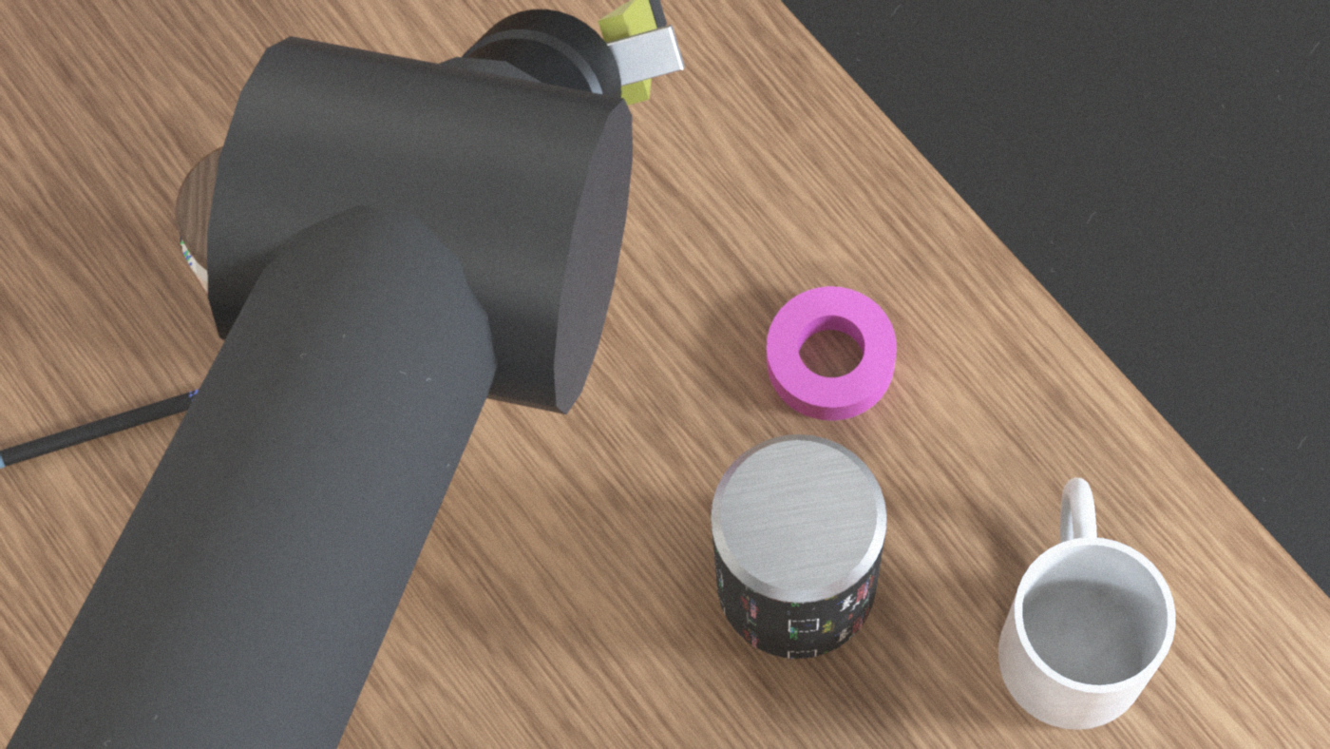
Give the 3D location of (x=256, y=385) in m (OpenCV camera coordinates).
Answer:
(-0.112, 0.003, 0.624)

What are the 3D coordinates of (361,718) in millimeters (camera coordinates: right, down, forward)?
(-140, 158, 1045)

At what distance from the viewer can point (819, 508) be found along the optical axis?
956 mm

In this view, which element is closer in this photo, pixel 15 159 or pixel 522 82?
pixel 522 82

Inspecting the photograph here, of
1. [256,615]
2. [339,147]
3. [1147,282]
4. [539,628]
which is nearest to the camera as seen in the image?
[256,615]

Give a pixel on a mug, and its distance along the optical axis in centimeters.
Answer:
[1085,624], 104.1 centimeters

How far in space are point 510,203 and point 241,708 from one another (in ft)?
0.580

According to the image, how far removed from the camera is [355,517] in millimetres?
608

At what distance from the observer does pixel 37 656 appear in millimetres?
1062

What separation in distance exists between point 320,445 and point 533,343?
8.5 centimetres

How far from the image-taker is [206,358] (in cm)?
111.1

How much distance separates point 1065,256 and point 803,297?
0.838 metres

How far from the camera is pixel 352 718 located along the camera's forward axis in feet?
3.429

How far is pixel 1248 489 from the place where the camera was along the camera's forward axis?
1.803m

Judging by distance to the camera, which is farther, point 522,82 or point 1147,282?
point 1147,282

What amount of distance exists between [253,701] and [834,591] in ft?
1.371

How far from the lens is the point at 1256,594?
1.046 metres

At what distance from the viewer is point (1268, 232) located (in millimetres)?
1879
